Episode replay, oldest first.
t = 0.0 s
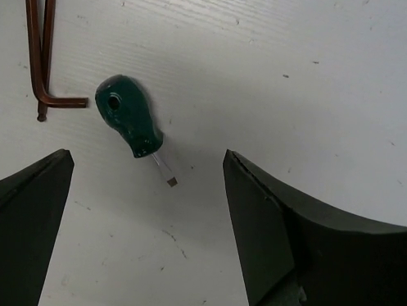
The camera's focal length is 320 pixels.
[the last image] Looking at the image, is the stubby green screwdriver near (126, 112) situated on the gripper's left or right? left
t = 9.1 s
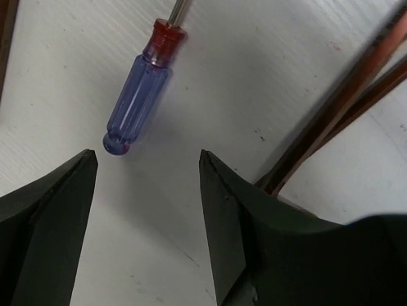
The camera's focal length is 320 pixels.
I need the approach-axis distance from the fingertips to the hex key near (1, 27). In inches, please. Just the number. 2.4
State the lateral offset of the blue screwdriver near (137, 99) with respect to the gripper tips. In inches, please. 0.2 left
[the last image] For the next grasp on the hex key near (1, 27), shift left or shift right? left
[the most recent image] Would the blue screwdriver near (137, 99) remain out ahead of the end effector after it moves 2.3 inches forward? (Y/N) N
